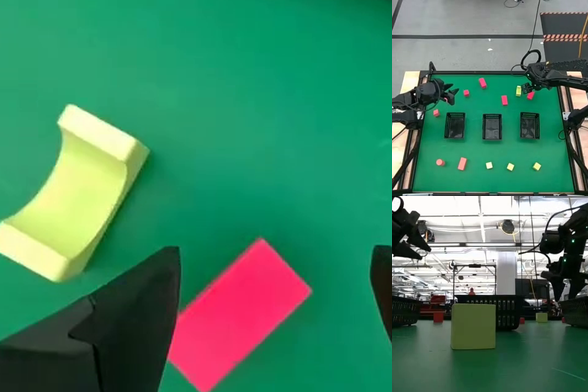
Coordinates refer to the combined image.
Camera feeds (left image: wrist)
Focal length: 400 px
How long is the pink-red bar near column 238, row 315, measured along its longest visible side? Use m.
It measures roughly 0.057 m.
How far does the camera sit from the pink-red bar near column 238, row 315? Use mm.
Somewhere near 153 mm.
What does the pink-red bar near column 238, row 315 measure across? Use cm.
It's about 3.0 cm across.
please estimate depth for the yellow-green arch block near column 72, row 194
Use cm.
Close to 15.7 cm.
